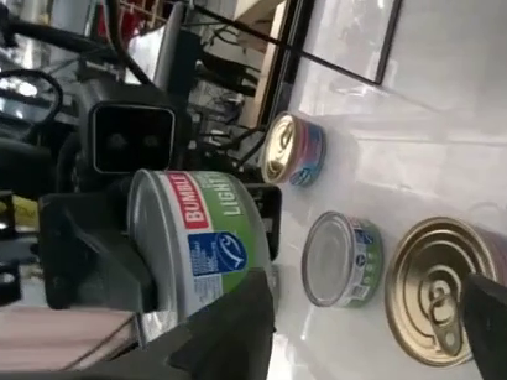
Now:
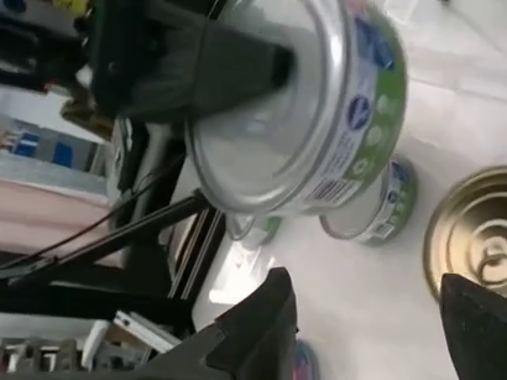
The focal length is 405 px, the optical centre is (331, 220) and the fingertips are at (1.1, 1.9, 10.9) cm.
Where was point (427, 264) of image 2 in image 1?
[390, 315]
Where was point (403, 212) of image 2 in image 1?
[374, 272]
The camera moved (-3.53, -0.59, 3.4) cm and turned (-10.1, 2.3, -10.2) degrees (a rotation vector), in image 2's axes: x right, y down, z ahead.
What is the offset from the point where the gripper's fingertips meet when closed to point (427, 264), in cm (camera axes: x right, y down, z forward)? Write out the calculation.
Match in image 1: (390, 315)
Lens distortion: small
Without the rotation = (390, 315) rotated by (10.1, -2.3, 10.2) degrees = (361, 249)
Shift in x = 361 − 427 = -66 px
Pixels from centre = 361 − 331 = 30 px
Depth = (focal length × move right − pixels from centre × move ahead) / shift = (405 × (-3.53) − 30 × 3.4) / (-66) = (-1429.65 − 102) / (-66) = -1531.65 / (-66) = 23.2 cm
Right of the camera = (x − centre x) × depth / focal length = (427 − 331) × 23.2 / 405 = 5.5 cm
Down from the camera = (y − centre y) × depth / focal length = (264 − 220) × 23.2 / 405 = 2.5 cm
From the fingertips = (right, down, depth) − fingertips = (5.5, 2.5, 23.2) − (1.1, 1.9, 10.9) = (4.4, 0.6, 12.3) cm
Between the fingers? no
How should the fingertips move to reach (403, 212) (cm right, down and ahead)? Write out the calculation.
Match in image 1: (374, 272)
Lens distortion: small
Without the rotation = (374, 272) rotated by (10.1, -2.3, 10.2) degrees = (354, 206)
Shift in x = 354 − 403 = -49 px
Pixels from centre = 354 − 331 = 23 px
Depth = (focal length × move right − pixels from centre × move ahead) / shift = (405 × (-3.53) − 23 × 3.4) / (-49) = (-1429.65 − 78.2) / (-49) = -1507.85 / (-49) = 30.8 cm
Right of the camera = (x − centre x) × depth / focal length = (403 − 331) × 30.8 / 405 = 5.5 cm
Down from the camera = (y − centre y) × depth / focal length = (212 − 220) × 30.8 / 405 = -0.6 cm
From the fingertips = (right, down, depth) − fingertips = (5.5, -0.6, 30.8) − (1.1, 1.9, 10.9) = (4.4, -2.5, 19.9) cm
Between the fingers? no
